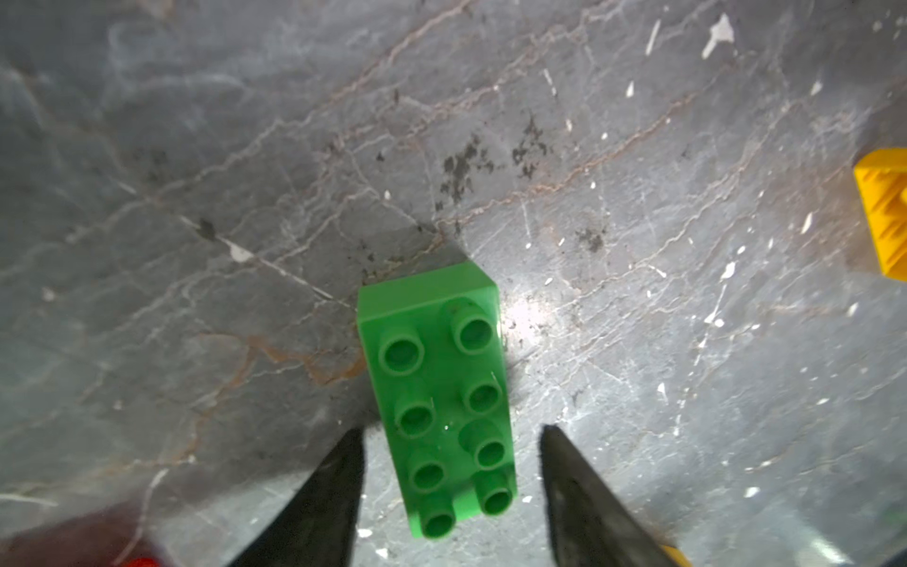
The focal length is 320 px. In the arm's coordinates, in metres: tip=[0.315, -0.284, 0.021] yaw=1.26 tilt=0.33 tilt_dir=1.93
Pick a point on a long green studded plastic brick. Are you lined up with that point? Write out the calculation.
Long green studded plastic brick: pixel (430, 333)
Where the gripper would land: (452, 450)
Error right in the image ≈ -0.009 m
Error up in the image ≈ 0.043 m
Image right, in the arm's axes = (cos(yaw), sin(yaw)) = (cos(1.26), sin(1.26)) = (0.306, 0.952)
Image up, in the arm's axes = (-sin(yaw), cos(yaw)) = (-0.952, 0.306)
Move = error right × image right + error up × image up = -0.009 × (0.306, 0.952) + 0.043 × (-0.952, 0.306) = (-0.044, 0.005) m
New position = tip + move = (0.315, -0.284) + (-0.044, 0.005) = (0.271, -0.279) m
Length of the move = √((-0.044)² + 0.005²) = 0.044 m
Lined up (within 0.02 m)? 0.044 ≥ 0.02, so no
